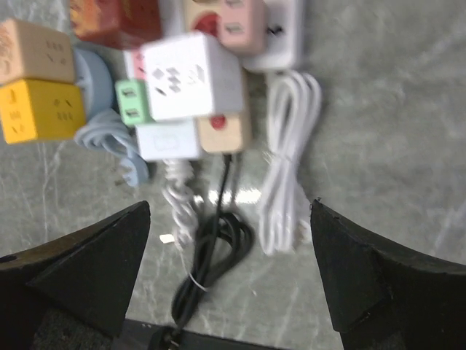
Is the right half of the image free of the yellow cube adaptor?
Yes
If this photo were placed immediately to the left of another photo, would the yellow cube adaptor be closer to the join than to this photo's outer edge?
No
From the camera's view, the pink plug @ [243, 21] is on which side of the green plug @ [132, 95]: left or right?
Right
